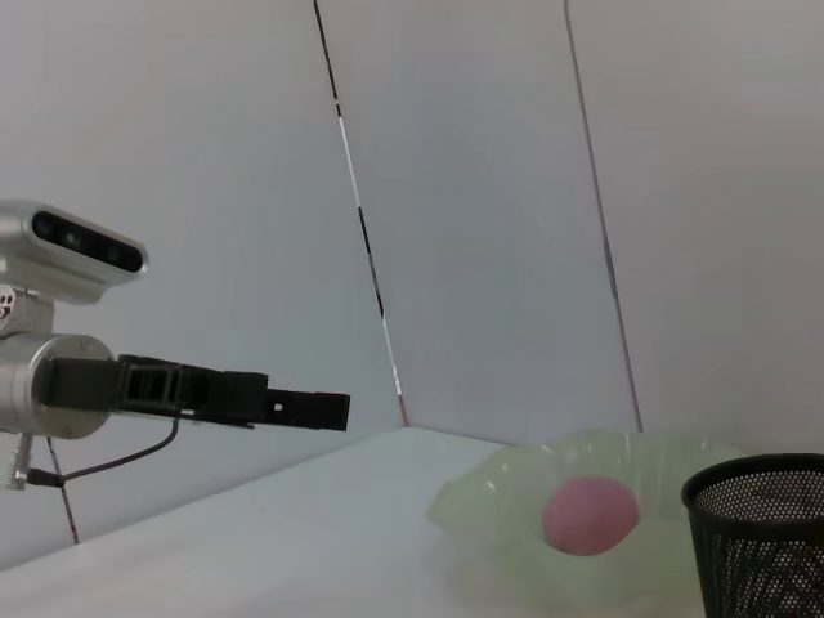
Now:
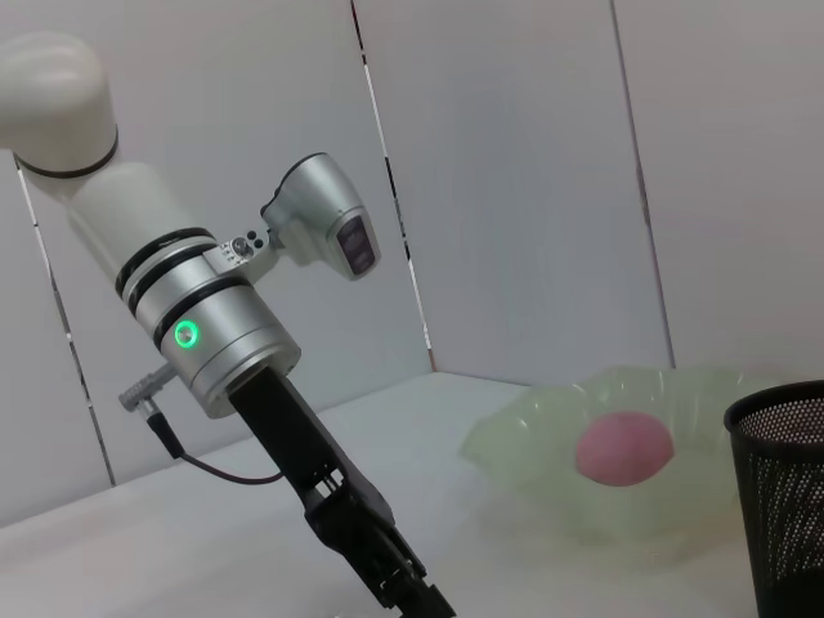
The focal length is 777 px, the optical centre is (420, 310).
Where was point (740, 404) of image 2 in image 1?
[698, 478]
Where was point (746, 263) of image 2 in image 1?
[708, 330]
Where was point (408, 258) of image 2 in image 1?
[381, 313]
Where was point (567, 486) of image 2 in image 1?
[531, 554]
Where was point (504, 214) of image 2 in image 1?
[475, 273]
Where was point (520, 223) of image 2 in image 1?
[492, 282]
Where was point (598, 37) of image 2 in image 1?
[566, 109]
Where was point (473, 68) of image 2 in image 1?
[447, 132]
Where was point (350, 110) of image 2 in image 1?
[327, 166]
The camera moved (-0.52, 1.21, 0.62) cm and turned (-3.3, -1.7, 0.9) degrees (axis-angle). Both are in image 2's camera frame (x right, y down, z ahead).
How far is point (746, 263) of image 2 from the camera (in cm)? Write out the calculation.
In image 1: (708, 330)
Lens distortion: small
Corrected for the turn = (708, 330) rotated by (3.3, 1.7, -0.9) degrees = (735, 280)
Shift in y = 280 − 263 = 17 px
Pixels from centre = 280 − 310 = -30 px
Depth = (focal length × move down − pixels from centre × move ahead) / shift = (777 × 1.21 − (-30) × 0.62) / 17 = (940.17 − (-18.6)) / 17 = 958.77 / 17 = 56.4 cm
